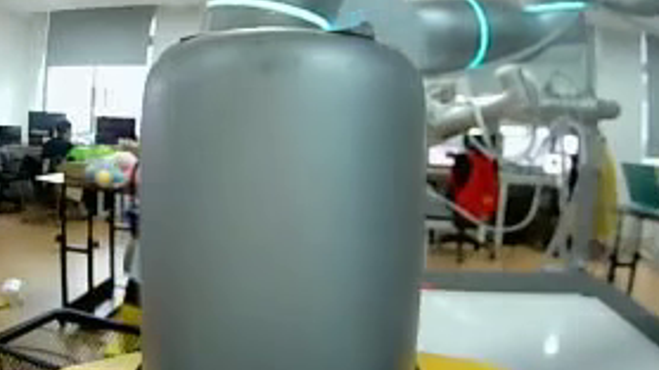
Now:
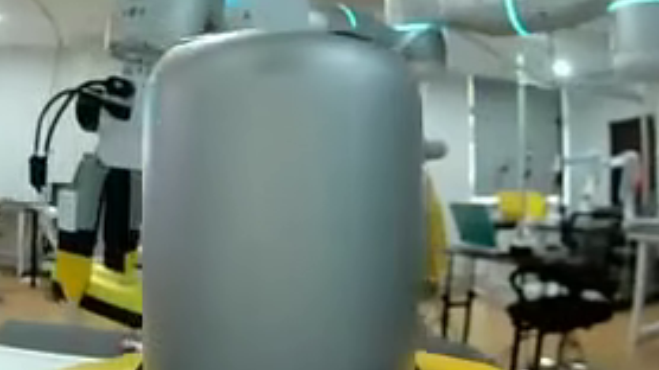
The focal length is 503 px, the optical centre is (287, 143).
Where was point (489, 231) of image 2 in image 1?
[657, 193]
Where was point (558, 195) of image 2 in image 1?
out of view
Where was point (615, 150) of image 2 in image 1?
out of view
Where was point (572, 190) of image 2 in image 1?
out of view
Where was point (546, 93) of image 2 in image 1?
out of view
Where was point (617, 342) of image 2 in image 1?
out of view
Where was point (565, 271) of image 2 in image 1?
out of view
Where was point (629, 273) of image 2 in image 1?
out of view
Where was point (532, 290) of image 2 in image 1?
out of view
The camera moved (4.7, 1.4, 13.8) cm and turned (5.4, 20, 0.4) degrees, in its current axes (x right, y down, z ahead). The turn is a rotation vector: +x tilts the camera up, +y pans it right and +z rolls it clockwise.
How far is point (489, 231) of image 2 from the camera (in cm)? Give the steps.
In image 1: (657, 193)
Lens distortion: too large to triangulate
Estimated depth ~ 229.3 cm
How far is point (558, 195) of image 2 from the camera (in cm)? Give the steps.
In image 1: out of view, so can't triangulate
Estimated depth ~ 463.5 cm
